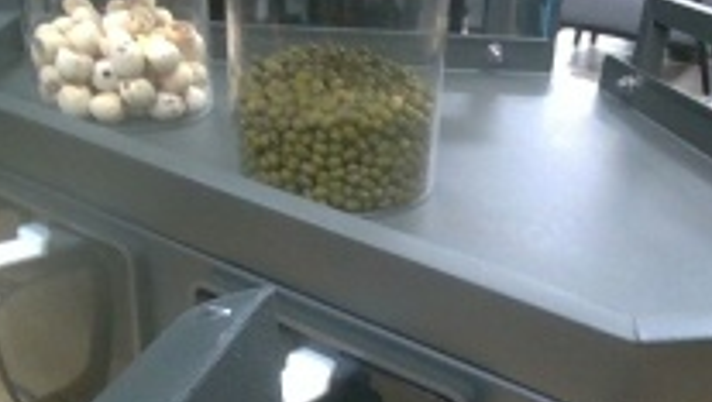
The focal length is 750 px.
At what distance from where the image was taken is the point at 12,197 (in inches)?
10.03

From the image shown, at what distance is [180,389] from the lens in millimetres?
74

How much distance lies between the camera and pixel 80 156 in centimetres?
22.5

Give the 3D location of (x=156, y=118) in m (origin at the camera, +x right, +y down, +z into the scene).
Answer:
(-0.073, -0.030, 0.304)

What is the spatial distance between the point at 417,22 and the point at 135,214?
0.311 ft

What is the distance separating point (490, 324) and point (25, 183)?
0.167 meters

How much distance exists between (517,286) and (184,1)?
0.675ft

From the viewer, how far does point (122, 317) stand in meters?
0.224

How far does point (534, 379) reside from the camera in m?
0.134

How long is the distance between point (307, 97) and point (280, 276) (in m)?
0.068

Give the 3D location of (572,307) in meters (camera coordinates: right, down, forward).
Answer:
(0.039, 0.019, 0.131)

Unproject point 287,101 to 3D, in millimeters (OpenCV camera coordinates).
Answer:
(-19, -28, 229)

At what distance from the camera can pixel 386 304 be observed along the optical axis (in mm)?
157

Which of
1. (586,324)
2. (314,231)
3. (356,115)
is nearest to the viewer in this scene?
(586,324)

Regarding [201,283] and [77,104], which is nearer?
[201,283]

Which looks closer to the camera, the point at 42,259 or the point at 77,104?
the point at 42,259

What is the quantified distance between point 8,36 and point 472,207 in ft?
0.738

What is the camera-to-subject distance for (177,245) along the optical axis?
20.2 cm

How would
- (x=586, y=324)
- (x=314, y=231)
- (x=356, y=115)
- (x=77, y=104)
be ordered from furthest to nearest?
1. (x=77, y=104)
2. (x=356, y=115)
3. (x=314, y=231)
4. (x=586, y=324)

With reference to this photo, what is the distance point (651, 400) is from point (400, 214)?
119mm

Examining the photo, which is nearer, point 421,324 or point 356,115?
point 421,324

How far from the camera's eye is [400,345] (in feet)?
0.507

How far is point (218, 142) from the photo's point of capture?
28.0 centimetres
